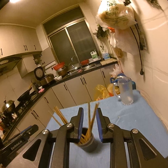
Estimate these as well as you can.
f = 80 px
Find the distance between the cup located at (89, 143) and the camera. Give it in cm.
21.7 cm, roughly.
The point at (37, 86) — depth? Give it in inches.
That's 66.1 in.
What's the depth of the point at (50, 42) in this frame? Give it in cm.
I'd estimate 185.6 cm.
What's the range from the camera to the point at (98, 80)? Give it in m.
Roughly 1.465 m.
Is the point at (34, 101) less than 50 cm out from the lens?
nope
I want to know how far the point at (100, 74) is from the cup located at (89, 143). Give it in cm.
Straight line: 128.9 cm.
